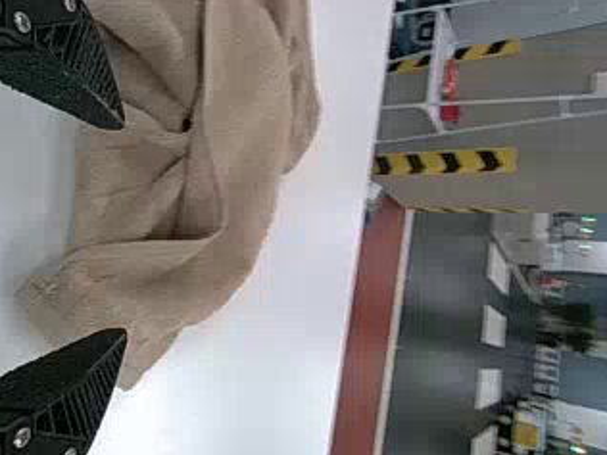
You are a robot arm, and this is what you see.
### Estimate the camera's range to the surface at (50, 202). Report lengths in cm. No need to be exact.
25 cm

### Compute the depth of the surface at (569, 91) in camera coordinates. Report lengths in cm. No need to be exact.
203 cm

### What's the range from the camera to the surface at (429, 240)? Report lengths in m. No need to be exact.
3.72 m

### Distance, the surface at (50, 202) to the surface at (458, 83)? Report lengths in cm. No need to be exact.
248 cm

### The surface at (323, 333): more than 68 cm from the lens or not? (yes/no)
no

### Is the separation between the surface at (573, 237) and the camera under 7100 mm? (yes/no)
no

